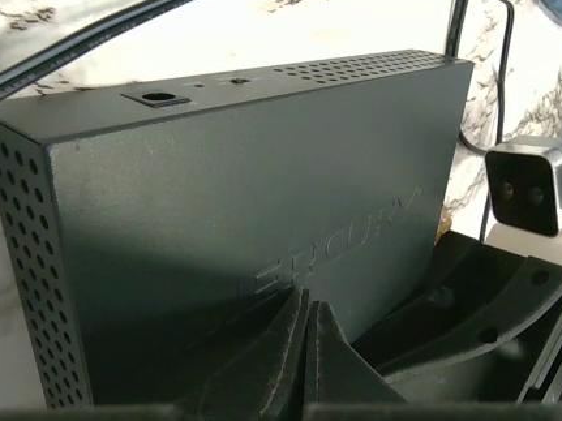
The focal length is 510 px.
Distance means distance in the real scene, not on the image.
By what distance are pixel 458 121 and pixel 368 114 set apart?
2.61 inches

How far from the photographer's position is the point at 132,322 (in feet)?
0.343

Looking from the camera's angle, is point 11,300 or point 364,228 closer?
point 11,300

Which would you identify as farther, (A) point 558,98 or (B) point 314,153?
(A) point 558,98

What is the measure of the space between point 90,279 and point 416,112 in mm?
115

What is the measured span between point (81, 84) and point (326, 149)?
0.192 feet

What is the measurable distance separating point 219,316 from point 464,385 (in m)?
0.120

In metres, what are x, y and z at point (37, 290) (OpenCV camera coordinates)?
(-0.046, 0.015, 0.101)

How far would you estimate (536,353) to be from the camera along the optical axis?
185mm

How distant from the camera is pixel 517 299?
7.46 inches

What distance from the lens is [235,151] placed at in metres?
0.109

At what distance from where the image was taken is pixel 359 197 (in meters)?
0.156

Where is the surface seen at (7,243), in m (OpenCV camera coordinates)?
(-0.053, 0.007, 0.104)

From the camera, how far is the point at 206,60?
12.9 centimetres

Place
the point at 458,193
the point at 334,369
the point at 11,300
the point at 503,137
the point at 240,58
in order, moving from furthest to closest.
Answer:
the point at 503,137, the point at 458,193, the point at 240,58, the point at 11,300, the point at 334,369

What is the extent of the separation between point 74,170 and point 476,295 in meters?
0.190

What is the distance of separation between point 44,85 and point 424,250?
0.162 meters

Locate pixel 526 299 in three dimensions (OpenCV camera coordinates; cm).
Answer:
(9.5, 3.4, 18.7)

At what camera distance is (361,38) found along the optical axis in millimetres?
172

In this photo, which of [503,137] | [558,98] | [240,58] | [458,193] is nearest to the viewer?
[240,58]

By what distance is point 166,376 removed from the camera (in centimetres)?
11.8

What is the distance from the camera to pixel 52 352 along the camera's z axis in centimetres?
10.8

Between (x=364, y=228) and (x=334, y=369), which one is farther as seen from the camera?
(x=364, y=228)
